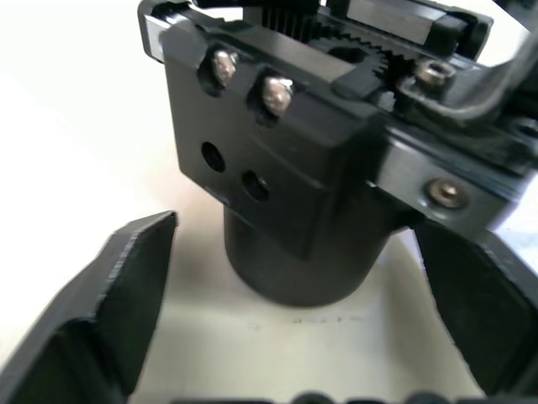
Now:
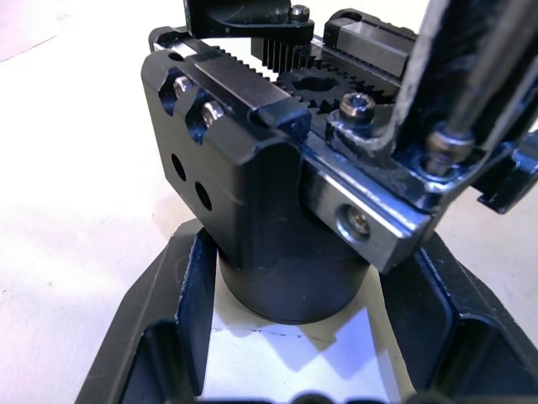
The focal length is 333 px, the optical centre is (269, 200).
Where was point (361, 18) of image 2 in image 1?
out of view
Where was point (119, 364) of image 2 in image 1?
on the gripper
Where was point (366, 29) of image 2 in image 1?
out of view
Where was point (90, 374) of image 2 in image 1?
on the gripper
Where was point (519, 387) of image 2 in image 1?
on the gripper
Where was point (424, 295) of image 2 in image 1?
on the gripper
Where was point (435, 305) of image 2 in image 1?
on the gripper
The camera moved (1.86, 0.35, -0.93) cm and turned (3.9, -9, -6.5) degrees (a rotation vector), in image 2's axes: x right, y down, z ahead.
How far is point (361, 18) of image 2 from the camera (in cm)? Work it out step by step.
Same point in image 1: out of view, so can't triangulate
Estimated depth ≈ 7.7 cm
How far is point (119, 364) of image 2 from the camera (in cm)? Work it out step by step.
Same point in image 1: it moves with the camera, so can't triangulate
Estimated depth ≈ 5.3 cm
